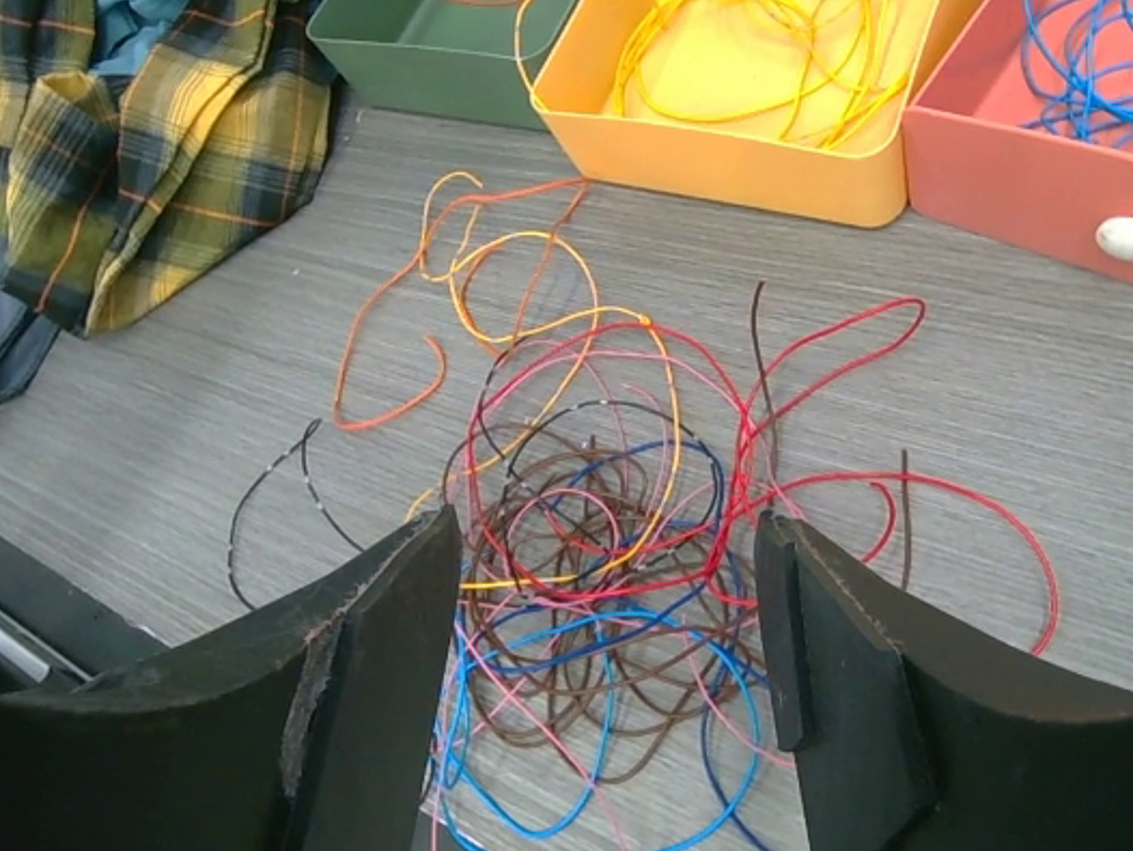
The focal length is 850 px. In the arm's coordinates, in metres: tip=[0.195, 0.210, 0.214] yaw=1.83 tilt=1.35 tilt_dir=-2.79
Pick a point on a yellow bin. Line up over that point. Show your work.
Yellow bin: at (698, 67)
Going straight down, the gripper lands at: (807, 708)
Offset right in the picture ≈ -0.025 m
Offset up in the picture ≈ 0.332 m
Picture right, in the arm's axes = (cos(yaw), sin(yaw)) = (cos(1.83), sin(1.83)) = (-0.256, 0.967)
Picture up, in the arm's axes = (-sin(yaw), cos(yaw)) = (-0.967, -0.256)
Move = offset right · picture right + offset up · picture up = -0.025 · (-0.256, 0.967) + 0.332 · (-0.967, -0.256) = (-0.315, -0.109) m
Goal = tip + move = (0.195, 0.210) + (-0.315, -0.109) = (-0.120, 0.101) m
Distance to move = √((-0.315)² + (-0.109)²) = 0.333 m
Lined up already (within 0.02 m)? 0.333 ≥ 0.02, so no
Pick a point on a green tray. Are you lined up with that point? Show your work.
Green tray: at (416, 52)
Going straight down, the gripper lands at: (807, 708)
Offset right in the picture ≈ -0.168 m
Offset up in the picture ≈ 0.341 m
Picture right, in the arm's axes = (cos(yaw), sin(yaw)) = (cos(1.83), sin(1.83)) = (-0.256, 0.967)
Picture up, in the arm's axes = (-sin(yaw), cos(yaw)) = (-0.967, -0.256)
Move = offset right · picture right + offset up · picture up = -0.168 · (-0.256, 0.967) + 0.341 · (-0.967, -0.256) = (-0.287, -0.250) m
Goal = tip + move = (0.195, 0.210) + (-0.287, -0.250) = (-0.092, -0.040) m
Distance to move = √((-0.287)² + (-0.250)²) = 0.381 m
Lined up (within 0.02 m)? 0.381 ≥ 0.02, so no
